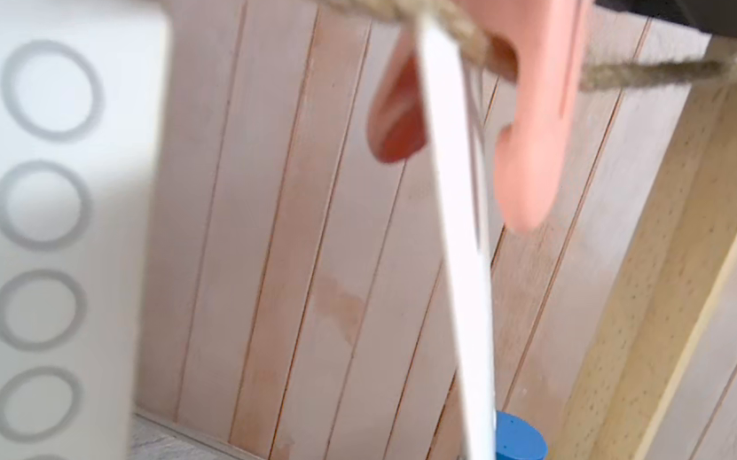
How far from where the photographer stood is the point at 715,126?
0.472 ft

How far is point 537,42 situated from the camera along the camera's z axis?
0.265 feet

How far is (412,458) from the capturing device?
0.678 meters

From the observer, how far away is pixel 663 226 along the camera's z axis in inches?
6.07

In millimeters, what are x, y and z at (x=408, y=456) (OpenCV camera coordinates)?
(46, 250, 679)

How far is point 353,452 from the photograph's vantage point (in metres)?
0.698

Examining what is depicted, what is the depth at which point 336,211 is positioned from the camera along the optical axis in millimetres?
662

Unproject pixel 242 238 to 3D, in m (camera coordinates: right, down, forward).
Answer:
(-0.127, 0.015, 0.693)

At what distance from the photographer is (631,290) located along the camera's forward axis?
16.1cm

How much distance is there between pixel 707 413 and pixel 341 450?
1.387 ft

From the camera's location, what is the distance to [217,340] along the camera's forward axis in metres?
0.720

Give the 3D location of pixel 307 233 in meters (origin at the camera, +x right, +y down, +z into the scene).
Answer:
(-0.059, 0.008, 0.674)

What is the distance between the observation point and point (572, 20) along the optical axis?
0.081 metres
